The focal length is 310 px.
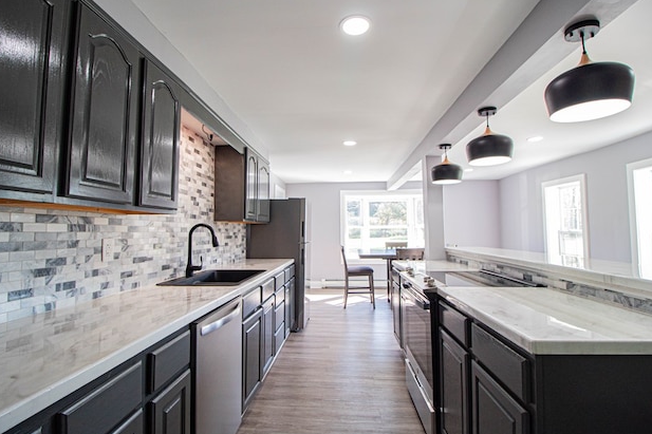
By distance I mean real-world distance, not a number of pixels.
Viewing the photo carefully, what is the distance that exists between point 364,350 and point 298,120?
2.53 m

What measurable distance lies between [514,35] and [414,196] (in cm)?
544

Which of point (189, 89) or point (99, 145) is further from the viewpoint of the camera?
point (189, 89)

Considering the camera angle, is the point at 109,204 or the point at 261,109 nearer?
the point at 109,204

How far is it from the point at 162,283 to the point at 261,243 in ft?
6.55

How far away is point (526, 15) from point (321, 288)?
5.88 meters

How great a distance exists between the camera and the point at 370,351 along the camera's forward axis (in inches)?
128

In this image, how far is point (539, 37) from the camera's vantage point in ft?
5.10

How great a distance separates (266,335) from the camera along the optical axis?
255 centimetres

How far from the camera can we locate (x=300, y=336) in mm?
3713

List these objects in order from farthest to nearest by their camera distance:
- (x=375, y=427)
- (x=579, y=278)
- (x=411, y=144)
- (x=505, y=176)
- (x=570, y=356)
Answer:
(x=505, y=176)
(x=411, y=144)
(x=375, y=427)
(x=579, y=278)
(x=570, y=356)

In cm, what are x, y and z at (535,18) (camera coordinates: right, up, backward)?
(106, 100, -158)

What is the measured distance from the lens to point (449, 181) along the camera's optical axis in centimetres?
300

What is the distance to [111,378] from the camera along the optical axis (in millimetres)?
865

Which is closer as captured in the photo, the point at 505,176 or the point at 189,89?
the point at 189,89

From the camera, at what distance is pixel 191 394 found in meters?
1.34

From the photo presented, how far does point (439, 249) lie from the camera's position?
11.4 ft

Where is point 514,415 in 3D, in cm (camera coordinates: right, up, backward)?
(59, -62, -97)

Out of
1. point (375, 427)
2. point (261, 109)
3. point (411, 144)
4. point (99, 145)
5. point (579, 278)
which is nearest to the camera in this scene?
point (99, 145)

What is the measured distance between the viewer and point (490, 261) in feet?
7.74

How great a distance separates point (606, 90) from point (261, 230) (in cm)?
345

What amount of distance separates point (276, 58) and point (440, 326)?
196 cm

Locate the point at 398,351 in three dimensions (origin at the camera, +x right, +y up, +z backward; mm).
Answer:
(765, -1411, -3248)
